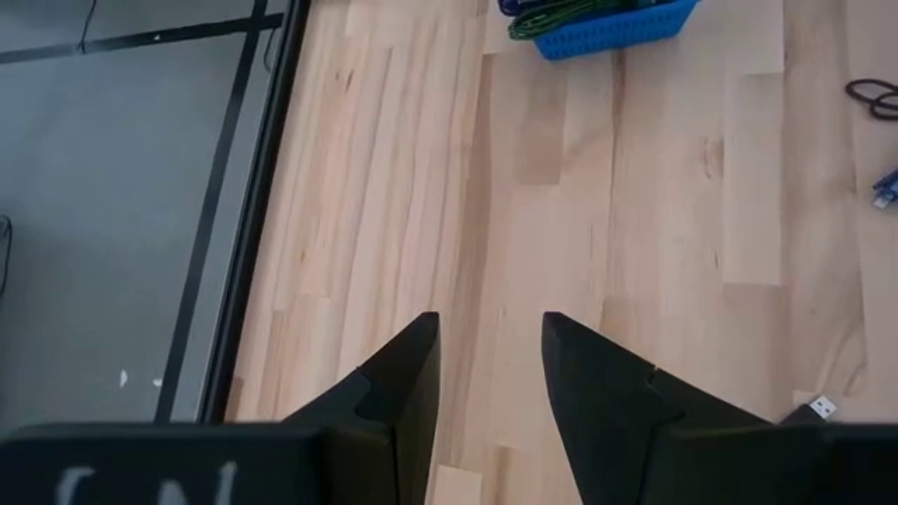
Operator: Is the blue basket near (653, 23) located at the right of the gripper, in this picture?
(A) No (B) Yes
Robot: (B) Yes
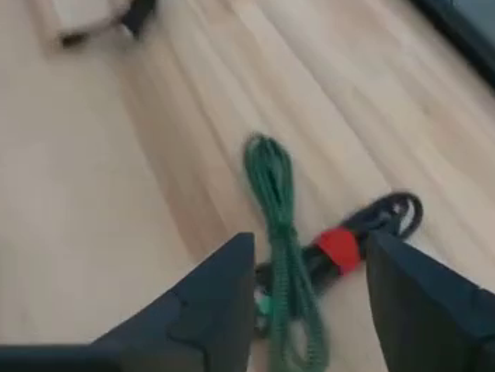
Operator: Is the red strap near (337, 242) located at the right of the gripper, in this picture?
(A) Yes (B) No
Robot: (A) Yes
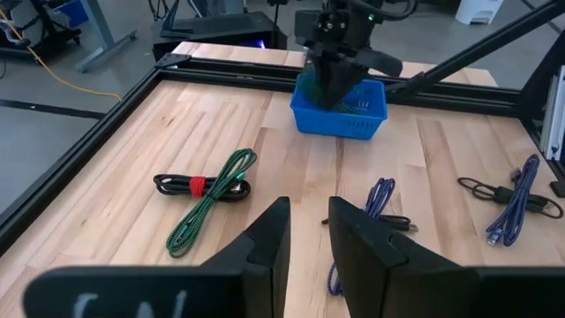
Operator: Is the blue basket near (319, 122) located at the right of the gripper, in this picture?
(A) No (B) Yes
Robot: (B) Yes
